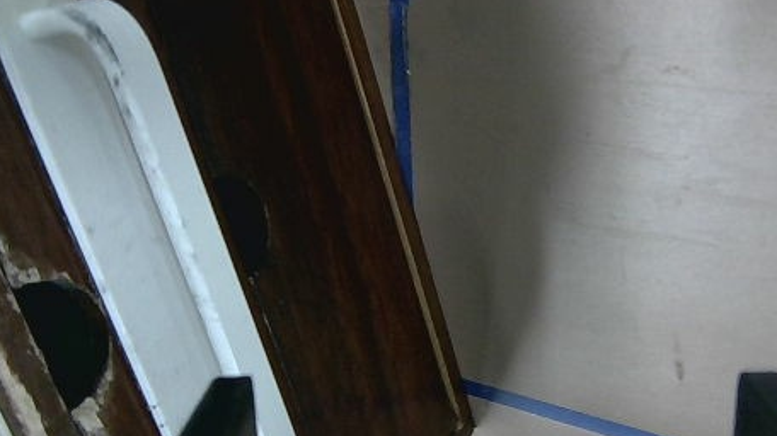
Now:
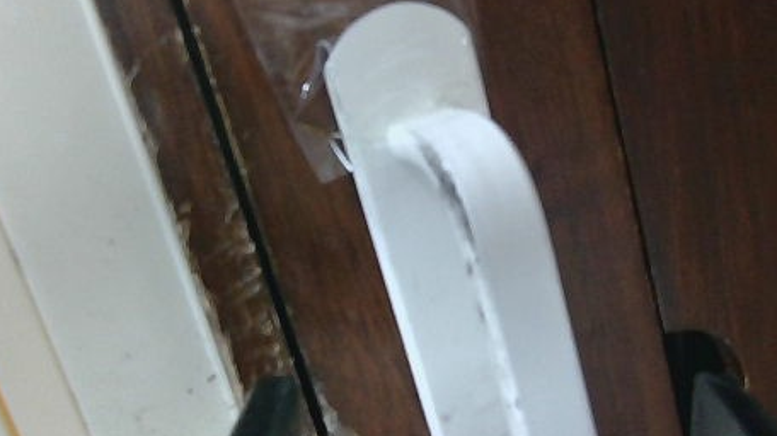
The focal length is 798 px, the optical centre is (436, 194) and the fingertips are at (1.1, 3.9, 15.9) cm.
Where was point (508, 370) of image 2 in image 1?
[151, 145]
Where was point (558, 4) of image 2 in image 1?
out of view
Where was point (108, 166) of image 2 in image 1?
out of view
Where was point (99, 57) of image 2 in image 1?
out of view
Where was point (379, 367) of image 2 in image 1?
[32, 199]
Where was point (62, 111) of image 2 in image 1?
out of view
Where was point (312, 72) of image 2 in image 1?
out of view
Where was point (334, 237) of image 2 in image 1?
out of view
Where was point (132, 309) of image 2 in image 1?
out of view
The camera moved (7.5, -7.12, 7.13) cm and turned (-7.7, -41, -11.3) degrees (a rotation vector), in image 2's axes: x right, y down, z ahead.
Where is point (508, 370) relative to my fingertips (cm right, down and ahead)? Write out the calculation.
Same point in image 1: (151, 145)
Lens distortion: small
Without the rotation = (151, 145) rotated by (7.7, 41, 11.3) degrees = (773, 33)
Shift in y = 33 - 370 = -337 px
Pixels from centre = 33 - 194 = -161 px
Depth = (focal length × move down - pixels from centre × move ahead) / shift = (798 × (-7.12) - (-161) × 7.13) / (-337) = (-5681.76 - (-1147.93)) / (-337) = -4533.83 / (-337) = 13.5 cm
Right of the camera = (x - centre x) × depth / focal length = (508 - 436) × 13.5 / 798 = 1.2 cm
Down from the camera = (y - centre y) × depth / focal length = (370 - 194) × 13.5 / 798 = 3.0 cm
Offset = (right, down, depth) - fingertips = (1.2, 3.0, 13.5) - (1.1, 3.9, 15.9) = (0.1, -0.9, -2.4) cm
Would the fingertips close on that exact spot? maybe
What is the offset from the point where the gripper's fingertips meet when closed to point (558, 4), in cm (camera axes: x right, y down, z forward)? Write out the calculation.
Same point in image 1: out of view, so can't triangulate
Depth ≈ 16.6 cm
Right of the camera = (x - centre x) × depth / focal length = (558 - 436) × 16.6 / 798 = 2.5 cm
Down from the camera = (y - centre y) × depth / focal length = (4 - 194) × 16.6 / 798 = -4.0 cm
Offset = (right, down, depth) - fingertips = (2.5, -4.0, 16.6) - (1.1, 3.9, 15.9) = (1.4, -7.9, 0.7) cm
Would the fingertips close on that exact spot? no
